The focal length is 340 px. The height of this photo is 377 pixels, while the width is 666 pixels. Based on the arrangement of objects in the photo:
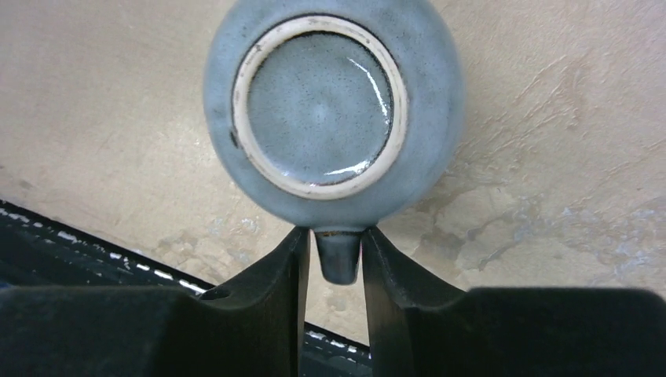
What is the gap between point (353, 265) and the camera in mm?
125

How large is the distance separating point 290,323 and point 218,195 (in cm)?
13.6

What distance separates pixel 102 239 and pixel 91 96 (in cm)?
9.7

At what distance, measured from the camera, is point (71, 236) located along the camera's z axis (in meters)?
0.231

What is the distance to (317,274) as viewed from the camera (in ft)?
0.715

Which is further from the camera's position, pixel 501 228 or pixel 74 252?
pixel 74 252

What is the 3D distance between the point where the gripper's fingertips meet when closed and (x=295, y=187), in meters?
0.053

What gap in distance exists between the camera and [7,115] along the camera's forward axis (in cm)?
21.1

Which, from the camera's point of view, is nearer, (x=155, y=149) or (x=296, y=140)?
(x=296, y=140)

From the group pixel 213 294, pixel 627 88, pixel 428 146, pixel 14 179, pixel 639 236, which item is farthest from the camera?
pixel 14 179

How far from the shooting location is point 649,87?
6.45 inches

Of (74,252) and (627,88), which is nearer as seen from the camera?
(627,88)

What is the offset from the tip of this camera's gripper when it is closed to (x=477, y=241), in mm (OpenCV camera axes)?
(82, 12, 49)

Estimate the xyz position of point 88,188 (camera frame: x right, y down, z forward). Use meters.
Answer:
(-0.164, -0.003, 0.220)

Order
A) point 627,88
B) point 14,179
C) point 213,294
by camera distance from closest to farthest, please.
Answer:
1. point 213,294
2. point 627,88
3. point 14,179

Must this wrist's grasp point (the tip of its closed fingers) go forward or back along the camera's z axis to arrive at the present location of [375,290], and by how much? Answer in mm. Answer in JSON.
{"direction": "back", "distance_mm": 48}

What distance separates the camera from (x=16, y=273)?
24.3 cm

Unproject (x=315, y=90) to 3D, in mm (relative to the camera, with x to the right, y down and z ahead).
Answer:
(-7, -29, 95)

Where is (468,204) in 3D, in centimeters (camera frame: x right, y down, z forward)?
(7.3, 0.6, 19.2)

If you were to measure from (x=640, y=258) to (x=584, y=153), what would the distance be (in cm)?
7.2

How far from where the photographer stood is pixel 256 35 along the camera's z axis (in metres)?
0.094

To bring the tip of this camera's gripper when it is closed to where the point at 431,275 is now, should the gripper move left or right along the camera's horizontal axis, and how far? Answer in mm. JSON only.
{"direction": "right", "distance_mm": 25}

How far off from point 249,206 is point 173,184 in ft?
0.165

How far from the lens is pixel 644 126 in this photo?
0.169 m

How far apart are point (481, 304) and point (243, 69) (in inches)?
3.39

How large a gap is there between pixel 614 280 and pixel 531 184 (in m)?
0.078

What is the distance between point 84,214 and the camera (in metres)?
0.227
